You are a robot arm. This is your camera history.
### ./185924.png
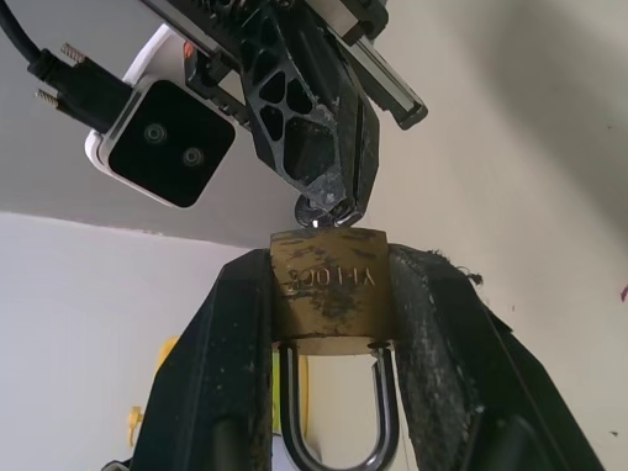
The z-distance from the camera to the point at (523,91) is 11.9in.
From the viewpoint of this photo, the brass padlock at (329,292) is 3.6in away.
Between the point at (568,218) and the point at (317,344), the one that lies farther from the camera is the point at (568,218).
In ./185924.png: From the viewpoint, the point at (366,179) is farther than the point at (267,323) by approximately 1.5in.
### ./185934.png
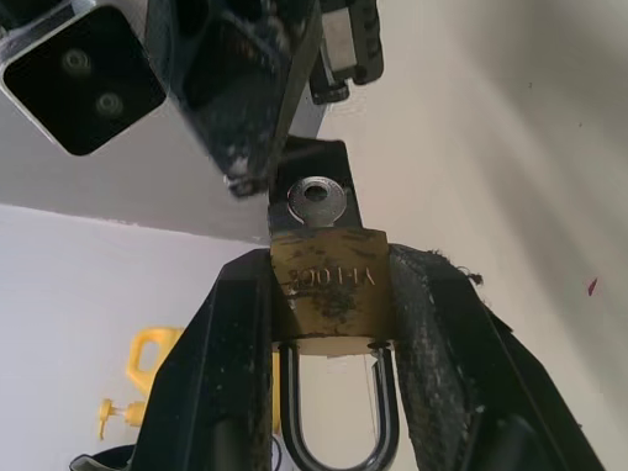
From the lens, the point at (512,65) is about 11.6in away.
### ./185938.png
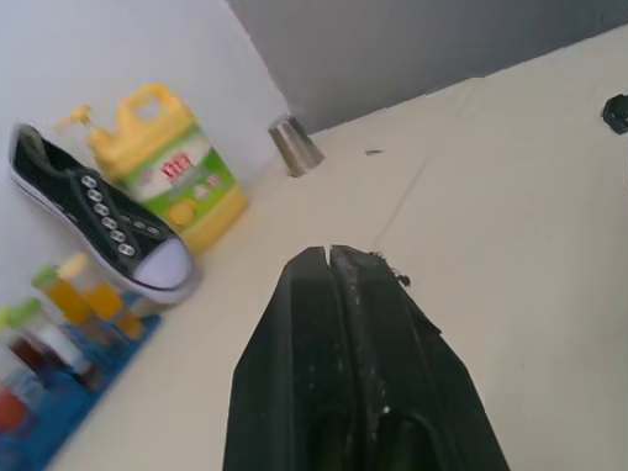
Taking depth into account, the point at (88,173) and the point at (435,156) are 16.7in apart.
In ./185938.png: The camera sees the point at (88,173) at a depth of 23.9in.
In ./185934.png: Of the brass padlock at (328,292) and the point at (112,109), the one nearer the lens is the brass padlock at (328,292).
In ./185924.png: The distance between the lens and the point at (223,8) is 5.5in.
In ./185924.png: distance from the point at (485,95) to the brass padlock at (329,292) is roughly 11.9in
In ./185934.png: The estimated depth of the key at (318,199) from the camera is 4.6in.
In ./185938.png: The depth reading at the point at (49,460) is 19.2in.
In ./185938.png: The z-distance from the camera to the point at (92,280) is 22.6in.
